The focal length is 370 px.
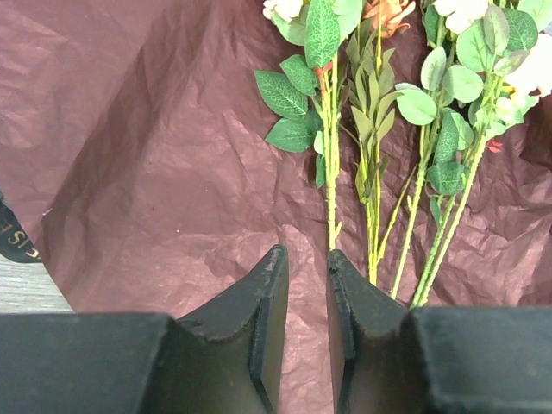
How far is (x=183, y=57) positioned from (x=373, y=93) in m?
0.15

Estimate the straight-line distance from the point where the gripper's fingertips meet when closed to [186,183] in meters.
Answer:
0.16

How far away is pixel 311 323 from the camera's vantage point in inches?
12.61

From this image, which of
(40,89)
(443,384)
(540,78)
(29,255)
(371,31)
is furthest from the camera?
(540,78)

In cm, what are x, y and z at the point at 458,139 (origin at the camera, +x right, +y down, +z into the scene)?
(17.4, -6.4, 33.9)

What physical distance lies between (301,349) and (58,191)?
0.22 m

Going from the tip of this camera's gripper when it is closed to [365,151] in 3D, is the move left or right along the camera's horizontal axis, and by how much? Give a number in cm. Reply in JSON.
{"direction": "right", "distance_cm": 6.6}

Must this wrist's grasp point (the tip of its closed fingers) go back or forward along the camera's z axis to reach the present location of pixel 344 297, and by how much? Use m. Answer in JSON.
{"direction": "back", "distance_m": 0.060}

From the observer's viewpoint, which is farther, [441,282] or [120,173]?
[441,282]

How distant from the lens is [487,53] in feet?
1.02

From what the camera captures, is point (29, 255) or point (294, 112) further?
point (294, 112)

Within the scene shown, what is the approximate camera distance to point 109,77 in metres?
0.24

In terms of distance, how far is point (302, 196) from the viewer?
319 mm

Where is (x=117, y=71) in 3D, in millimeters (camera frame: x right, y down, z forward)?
(-98, -85, 243)

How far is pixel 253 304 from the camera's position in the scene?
86mm

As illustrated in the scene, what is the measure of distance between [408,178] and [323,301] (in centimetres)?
14.3

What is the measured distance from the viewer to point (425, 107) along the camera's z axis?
1.095ft

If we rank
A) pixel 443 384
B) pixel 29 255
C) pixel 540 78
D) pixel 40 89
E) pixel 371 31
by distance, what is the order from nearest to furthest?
1. pixel 443 384
2. pixel 40 89
3. pixel 29 255
4. pixel 371 31
5. pixel 540 78

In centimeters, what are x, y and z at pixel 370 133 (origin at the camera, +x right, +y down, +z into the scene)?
(8.2, -6.3, 31.4)

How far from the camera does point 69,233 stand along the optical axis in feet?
0.79

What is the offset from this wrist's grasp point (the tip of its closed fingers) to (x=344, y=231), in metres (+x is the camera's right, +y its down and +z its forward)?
(0.051, 0.003, 0.184)

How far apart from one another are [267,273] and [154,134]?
0.20 metres

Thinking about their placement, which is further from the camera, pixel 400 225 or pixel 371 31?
pixel 400 225

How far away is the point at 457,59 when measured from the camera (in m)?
0.33

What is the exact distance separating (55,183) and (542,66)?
42.9 centimetres

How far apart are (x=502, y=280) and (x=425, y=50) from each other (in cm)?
25.4

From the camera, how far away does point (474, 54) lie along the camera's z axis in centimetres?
31.7
